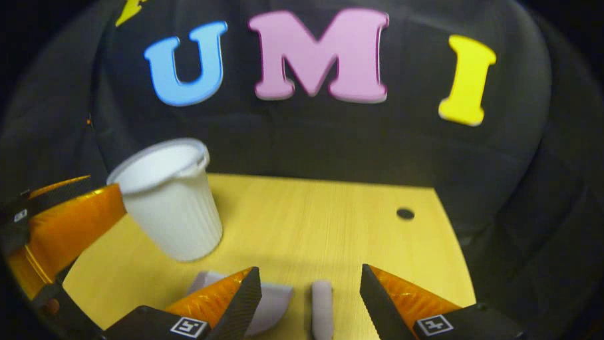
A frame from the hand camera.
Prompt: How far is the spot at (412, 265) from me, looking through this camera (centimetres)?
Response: 29

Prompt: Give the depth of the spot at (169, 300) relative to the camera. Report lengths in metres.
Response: 0.22

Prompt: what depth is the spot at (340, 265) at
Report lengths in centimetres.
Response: 30

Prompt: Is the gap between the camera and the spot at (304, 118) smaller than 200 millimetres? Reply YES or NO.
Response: NO

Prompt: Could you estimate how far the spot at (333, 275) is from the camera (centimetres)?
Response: 29

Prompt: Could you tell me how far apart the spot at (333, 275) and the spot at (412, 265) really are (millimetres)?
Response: 140

